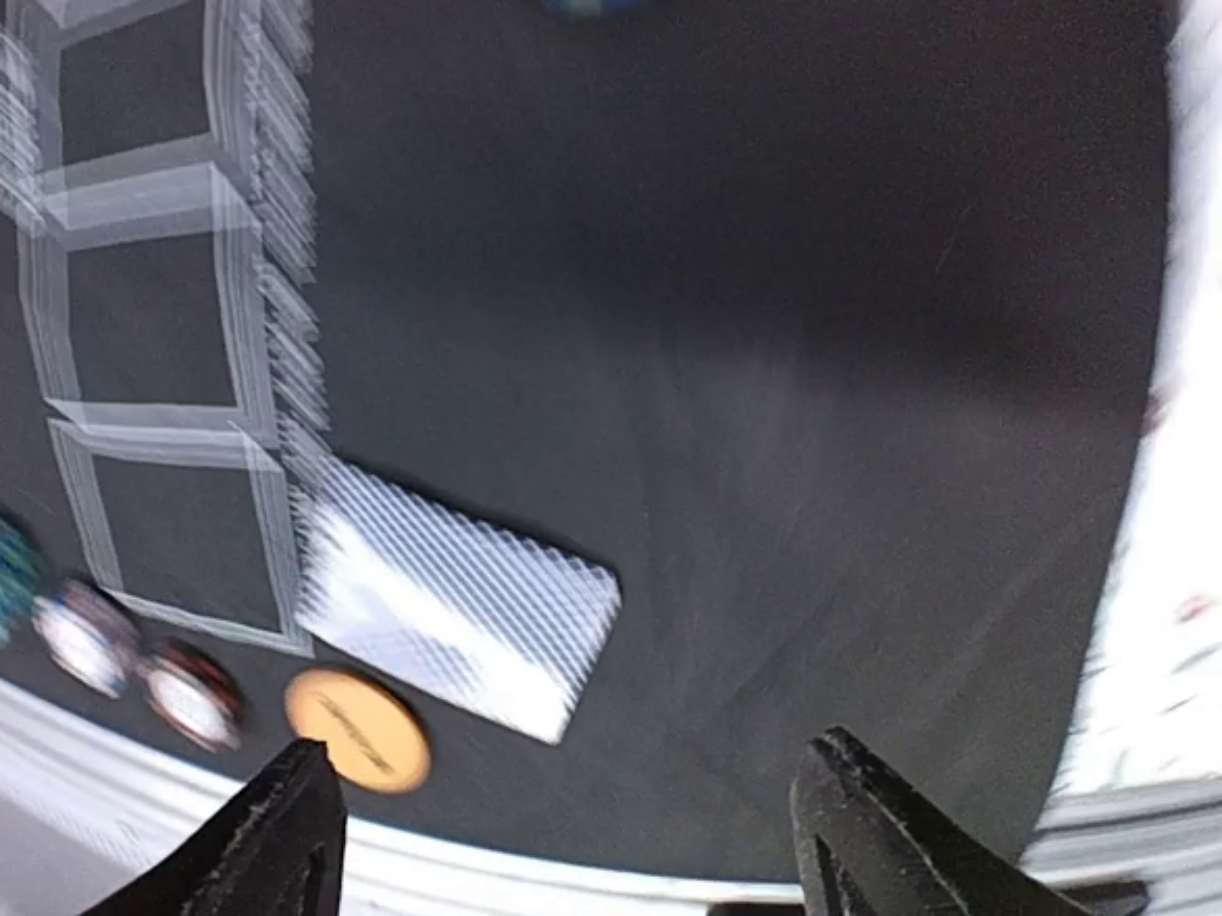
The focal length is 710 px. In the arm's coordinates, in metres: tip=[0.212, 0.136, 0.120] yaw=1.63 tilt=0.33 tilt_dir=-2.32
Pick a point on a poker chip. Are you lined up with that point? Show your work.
Poker chip: pixel (192, 692)
Going straight down, the gripper lands at: (650, 531)
Error right in the picture ~ -0.175 m
Error up in the picture ~ -0.082 m
Picture right, in the arm's axes = (cos(yaw), sin(yaw)) = (cos(1.63), sin(1.63)) = (-0.059, 0.998)
Picture up, in the arm's axes = (-sin(yaw), cos(yaw)) = (-0.998, -0.059)
Move = error right * picture right + error up * picture up = -0.175 * (-0.059, 0.998) + (-0.082) * (-0.998, -0.059) = (0.092, -0.170) m
New position = tip + move = (0.212, 0.136) + (0.092, -0.170) = (0.304, -0.034) m
Length of the move = sqrt(0.092**2 + (-0.170)**2) = 0.193 m
Lined up (within 0.02 m)? 0.193 >= 0.02, so no
